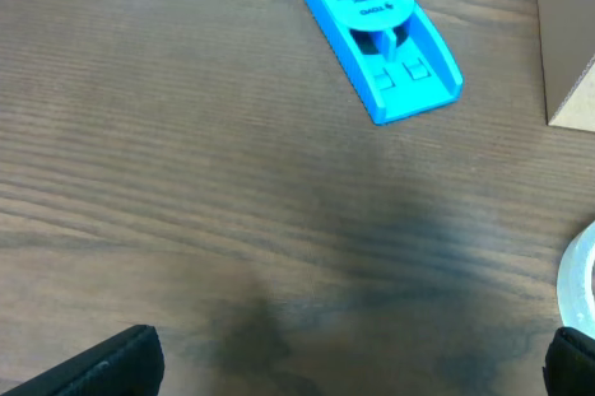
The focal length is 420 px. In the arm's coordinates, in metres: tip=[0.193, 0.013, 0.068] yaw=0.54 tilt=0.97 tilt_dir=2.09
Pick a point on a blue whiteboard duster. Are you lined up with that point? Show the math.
Blue whiteboard duster: at (400, 66)
Where the gripper would land, going straight down: (340, 384)
Error right in the image ≈ 0.031 m
Error up in the image ≈ 0.166 m
Image right, in the arm's axes = (cos(yaw), sin(yaw)) = (cos(0.54), sin(0.54)) = (0.858, 0.514)
Image up, in the arm's axes = (-sin(yaw), cos(yaw)) = (-0.514, 0.858)
Move = error right × image right + error up × image up = 0.031 × (0.858, 0.514) + 0.166 × (-0.514, 0.858) = (-0.059, 0.158) m
Goal = tip + move = (0.193, 0.013) + (-0.059, 0.158) = (0.134, 0.171) m
Distance to move = √((-0.059)² + 0.158²) = 0.169 m
Lined up (within 0.02 m)? 0.169 ≥ 0.02, so no
